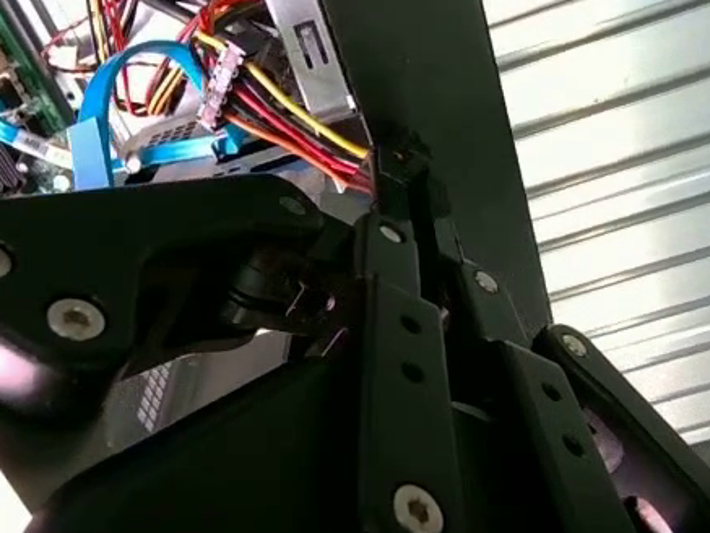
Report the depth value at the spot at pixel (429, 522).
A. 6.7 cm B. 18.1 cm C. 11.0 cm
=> A. 6.7 cm
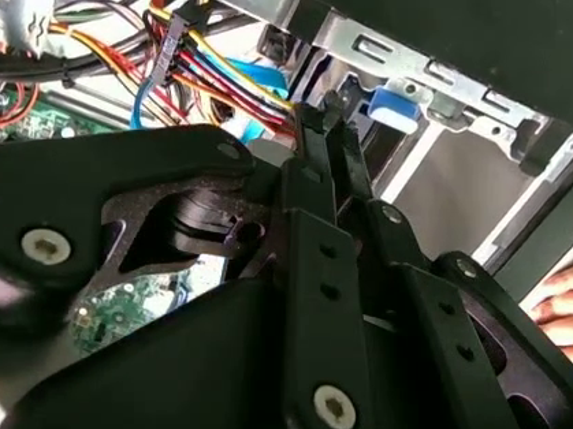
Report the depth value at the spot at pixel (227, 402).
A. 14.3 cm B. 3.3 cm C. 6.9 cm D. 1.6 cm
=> C. 6.9 cm
